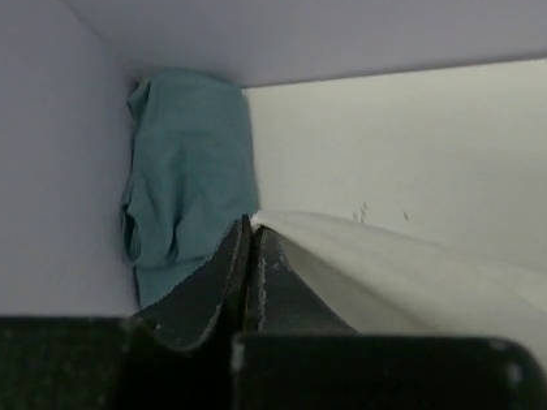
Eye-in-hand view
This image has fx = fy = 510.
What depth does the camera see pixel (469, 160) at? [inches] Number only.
22.1
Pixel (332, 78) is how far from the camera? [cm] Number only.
63.5
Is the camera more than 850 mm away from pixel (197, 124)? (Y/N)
N
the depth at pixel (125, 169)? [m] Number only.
0.604
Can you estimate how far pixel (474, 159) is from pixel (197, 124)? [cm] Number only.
31.7
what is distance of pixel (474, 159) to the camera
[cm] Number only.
55.9
